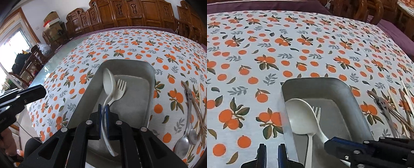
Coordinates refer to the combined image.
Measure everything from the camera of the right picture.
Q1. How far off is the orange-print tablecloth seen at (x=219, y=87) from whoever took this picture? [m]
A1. 0.286 metres

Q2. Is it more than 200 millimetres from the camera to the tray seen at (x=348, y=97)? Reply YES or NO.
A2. YES

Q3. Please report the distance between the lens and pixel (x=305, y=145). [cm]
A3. 24.0 centimetres

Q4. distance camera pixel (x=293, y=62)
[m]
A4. 0.390 metres

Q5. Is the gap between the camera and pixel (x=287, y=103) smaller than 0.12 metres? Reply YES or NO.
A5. NO

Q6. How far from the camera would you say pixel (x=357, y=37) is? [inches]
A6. 24.0 inches

